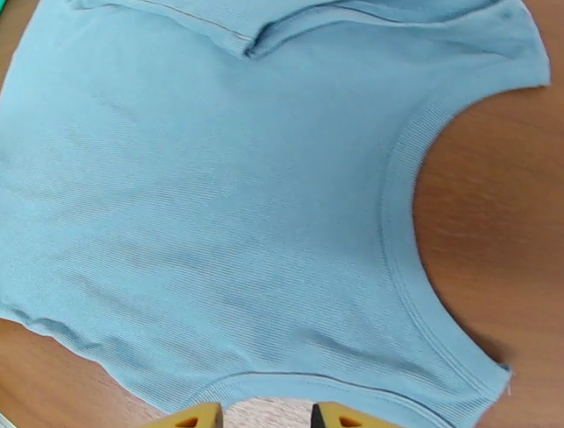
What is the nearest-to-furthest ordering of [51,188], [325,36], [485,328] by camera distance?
[485,328] → [325,36] → [51,188]

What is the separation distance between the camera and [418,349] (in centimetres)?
19.4

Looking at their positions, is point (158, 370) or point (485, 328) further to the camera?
point (158, 370)

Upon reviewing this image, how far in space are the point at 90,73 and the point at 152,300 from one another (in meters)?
0.199

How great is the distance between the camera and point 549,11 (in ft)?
0.620

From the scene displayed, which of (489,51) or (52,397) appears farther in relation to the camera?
(52,397)

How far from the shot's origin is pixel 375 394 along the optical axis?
0.196 meters

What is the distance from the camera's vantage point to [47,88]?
0.918 feet

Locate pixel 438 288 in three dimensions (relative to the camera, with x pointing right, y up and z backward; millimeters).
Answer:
(90, -42, -196)

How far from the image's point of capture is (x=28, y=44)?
0.301m

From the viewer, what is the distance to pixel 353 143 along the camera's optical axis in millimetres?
214

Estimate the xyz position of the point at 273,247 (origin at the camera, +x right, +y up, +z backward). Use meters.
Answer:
(-0.005, -0.020, -0.218)

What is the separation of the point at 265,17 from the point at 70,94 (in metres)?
0.180

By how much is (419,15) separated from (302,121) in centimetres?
11.5

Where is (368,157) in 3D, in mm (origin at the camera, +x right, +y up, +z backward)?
(50, 33, -211)

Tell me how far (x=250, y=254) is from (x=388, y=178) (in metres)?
0.093

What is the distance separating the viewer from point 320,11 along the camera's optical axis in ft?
0.740

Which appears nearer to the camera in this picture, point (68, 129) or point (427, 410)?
point (427, 410)

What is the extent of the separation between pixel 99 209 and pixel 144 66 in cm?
11.5

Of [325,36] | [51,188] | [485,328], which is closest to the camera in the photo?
[485,328]

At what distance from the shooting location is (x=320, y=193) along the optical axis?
0.704 feet

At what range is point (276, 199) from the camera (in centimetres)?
22.0

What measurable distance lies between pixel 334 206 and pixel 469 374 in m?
0.133
